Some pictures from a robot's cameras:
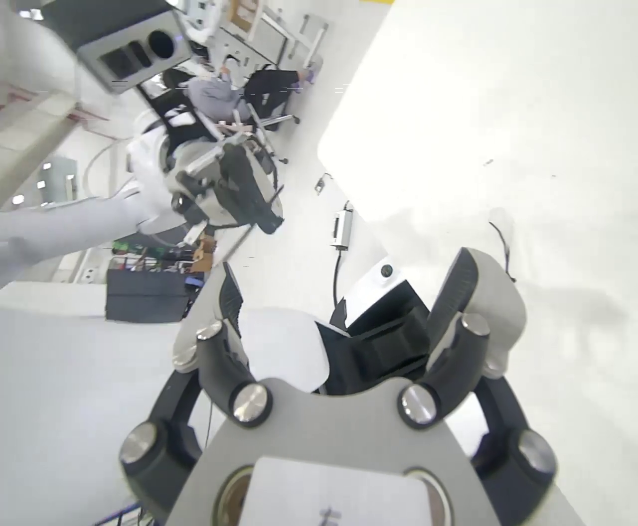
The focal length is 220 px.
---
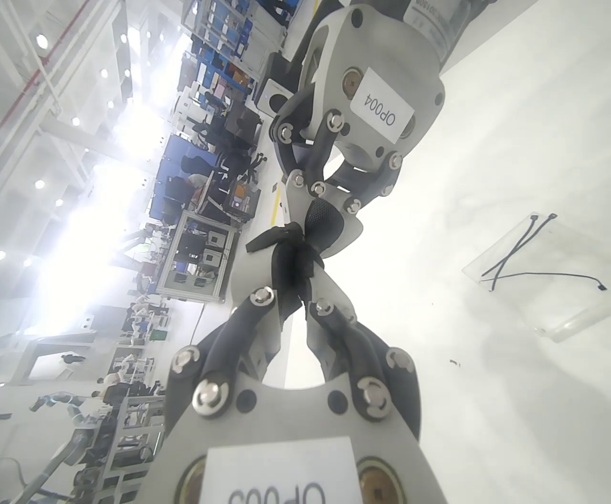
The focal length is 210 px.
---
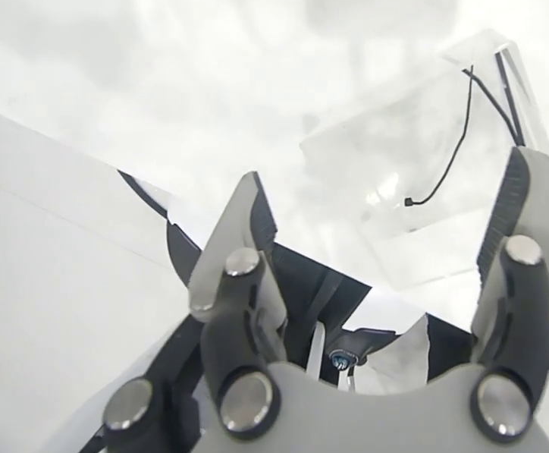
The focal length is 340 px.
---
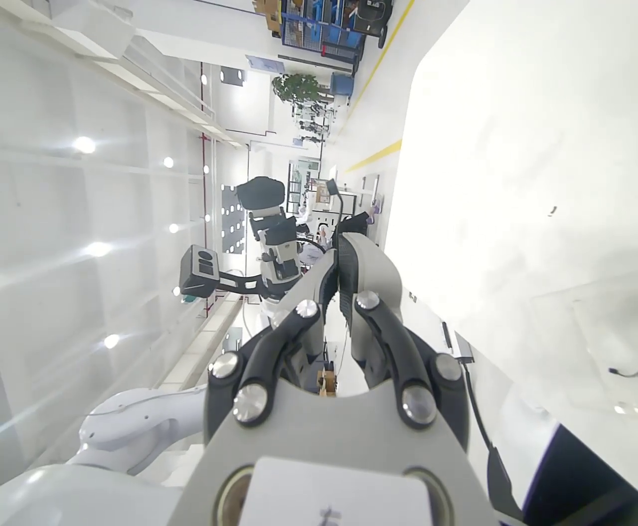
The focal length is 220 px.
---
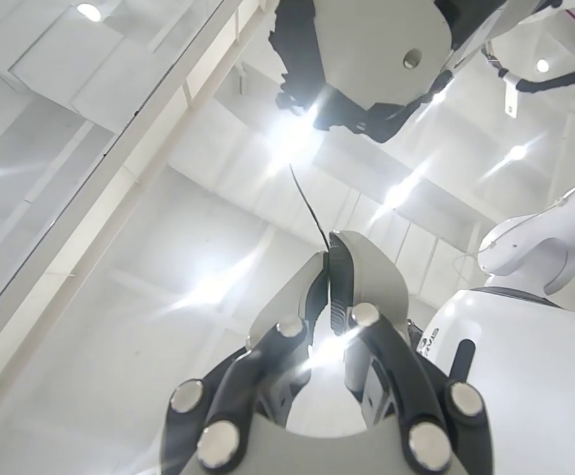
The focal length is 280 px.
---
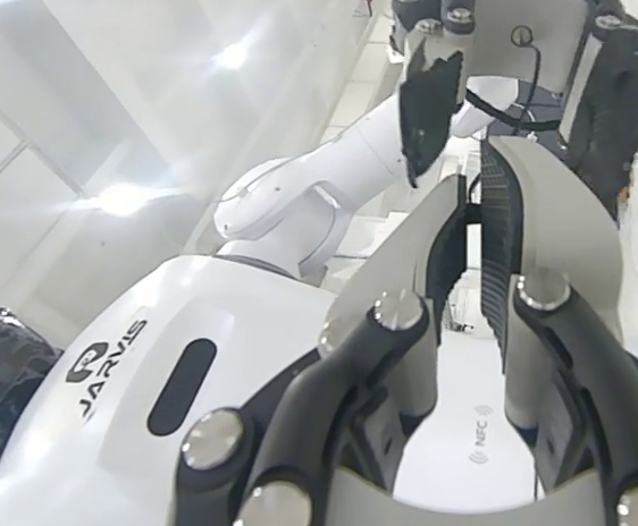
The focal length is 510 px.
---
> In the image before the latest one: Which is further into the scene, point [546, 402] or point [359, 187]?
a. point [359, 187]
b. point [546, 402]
a
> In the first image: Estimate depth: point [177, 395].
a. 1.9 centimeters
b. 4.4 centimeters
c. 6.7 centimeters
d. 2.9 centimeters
c
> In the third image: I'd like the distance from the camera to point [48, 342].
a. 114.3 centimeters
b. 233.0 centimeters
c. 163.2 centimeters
b
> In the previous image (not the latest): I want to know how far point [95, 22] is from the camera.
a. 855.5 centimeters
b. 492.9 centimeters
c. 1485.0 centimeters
b
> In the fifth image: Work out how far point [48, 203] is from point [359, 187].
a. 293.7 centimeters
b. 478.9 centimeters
b
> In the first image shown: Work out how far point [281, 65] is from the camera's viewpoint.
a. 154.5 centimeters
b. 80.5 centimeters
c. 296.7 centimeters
c
